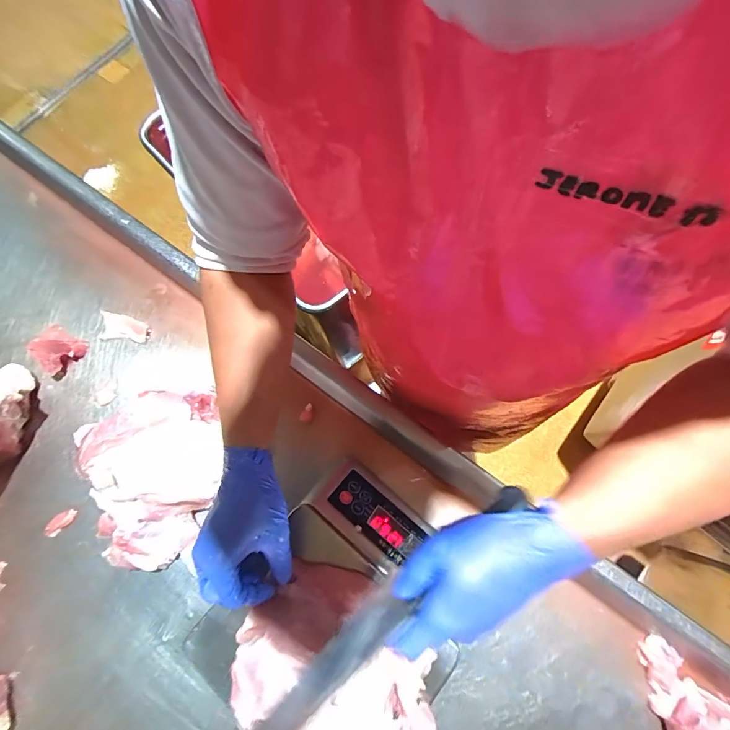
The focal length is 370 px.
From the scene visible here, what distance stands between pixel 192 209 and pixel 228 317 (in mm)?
99

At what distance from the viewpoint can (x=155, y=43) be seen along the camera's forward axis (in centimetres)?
19.4

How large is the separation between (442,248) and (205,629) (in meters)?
0.425

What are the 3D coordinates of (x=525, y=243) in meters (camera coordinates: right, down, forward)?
(0.076, -0.058, 0.176)

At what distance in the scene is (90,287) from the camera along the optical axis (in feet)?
2.028

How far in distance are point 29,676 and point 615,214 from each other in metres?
0.759

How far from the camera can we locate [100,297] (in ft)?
1.969

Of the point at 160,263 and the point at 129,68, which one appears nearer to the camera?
the point at 160,263

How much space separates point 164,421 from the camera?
498mm

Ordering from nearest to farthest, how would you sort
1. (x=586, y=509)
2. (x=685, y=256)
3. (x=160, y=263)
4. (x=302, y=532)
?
(x=685, y=256)
(x=586, y=509)
(x=302, y=532)
(x=160, y=263)

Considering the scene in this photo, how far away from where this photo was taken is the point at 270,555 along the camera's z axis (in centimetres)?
34.6

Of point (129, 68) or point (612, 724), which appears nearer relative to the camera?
point (612, 724)

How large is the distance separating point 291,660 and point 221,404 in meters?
0.236

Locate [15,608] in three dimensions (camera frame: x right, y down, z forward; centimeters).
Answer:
(-46.0, 32.1, 48.7)

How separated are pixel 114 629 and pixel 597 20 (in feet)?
2.298

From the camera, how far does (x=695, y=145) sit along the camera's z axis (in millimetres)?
119

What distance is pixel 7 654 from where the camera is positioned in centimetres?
47.2

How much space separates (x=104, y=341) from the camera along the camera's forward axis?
576 millimetres

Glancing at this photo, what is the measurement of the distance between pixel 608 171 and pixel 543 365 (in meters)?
0.146

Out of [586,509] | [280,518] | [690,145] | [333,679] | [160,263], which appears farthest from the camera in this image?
[160,263]

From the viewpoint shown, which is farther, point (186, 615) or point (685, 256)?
point (186, 615)

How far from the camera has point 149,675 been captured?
1.518 ft

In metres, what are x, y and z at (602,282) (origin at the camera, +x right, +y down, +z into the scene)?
(0.114, -0.039, 0.178)
